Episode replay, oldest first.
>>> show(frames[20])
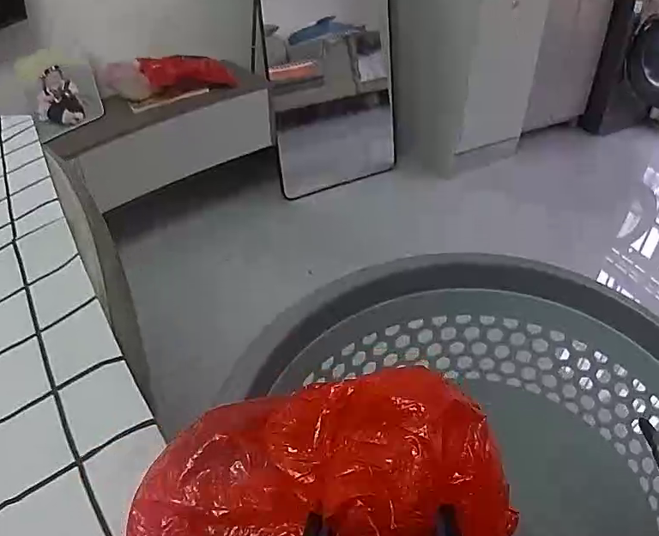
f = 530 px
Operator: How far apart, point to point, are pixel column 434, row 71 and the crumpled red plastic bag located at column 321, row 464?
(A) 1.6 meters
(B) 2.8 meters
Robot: (A)
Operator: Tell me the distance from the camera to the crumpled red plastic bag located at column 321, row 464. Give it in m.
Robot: 0.1 meters
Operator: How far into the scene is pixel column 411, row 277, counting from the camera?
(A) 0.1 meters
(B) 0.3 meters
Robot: (B)
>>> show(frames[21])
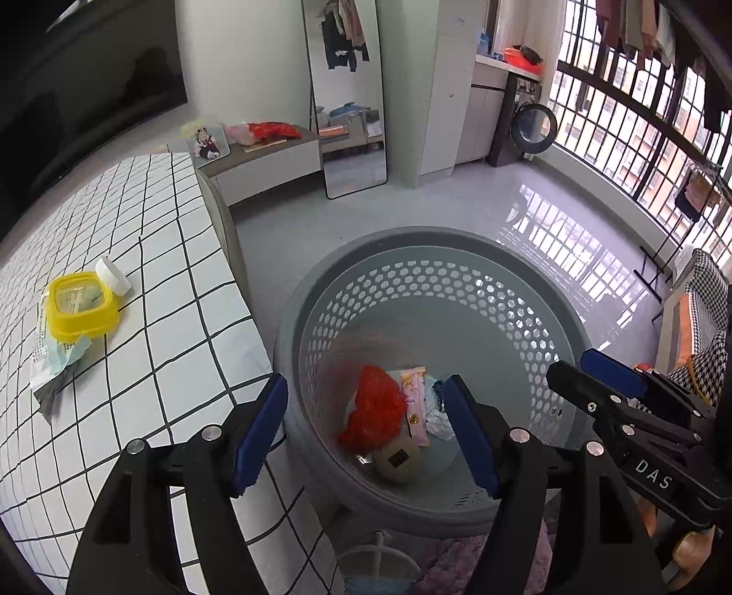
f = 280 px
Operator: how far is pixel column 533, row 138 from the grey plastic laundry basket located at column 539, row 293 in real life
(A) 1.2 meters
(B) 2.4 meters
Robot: (B)
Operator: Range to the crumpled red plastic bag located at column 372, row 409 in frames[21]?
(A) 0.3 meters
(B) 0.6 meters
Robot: (A)
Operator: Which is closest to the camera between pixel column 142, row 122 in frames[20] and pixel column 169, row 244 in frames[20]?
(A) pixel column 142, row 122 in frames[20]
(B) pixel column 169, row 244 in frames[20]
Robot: (A)
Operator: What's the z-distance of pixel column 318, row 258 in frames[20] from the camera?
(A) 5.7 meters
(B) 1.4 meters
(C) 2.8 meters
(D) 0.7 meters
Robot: (B)
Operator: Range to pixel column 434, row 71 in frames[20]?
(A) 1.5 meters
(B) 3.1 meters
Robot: (A)
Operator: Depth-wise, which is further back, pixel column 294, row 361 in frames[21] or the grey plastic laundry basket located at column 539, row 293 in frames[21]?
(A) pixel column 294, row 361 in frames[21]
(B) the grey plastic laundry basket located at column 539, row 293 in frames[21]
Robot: (B)
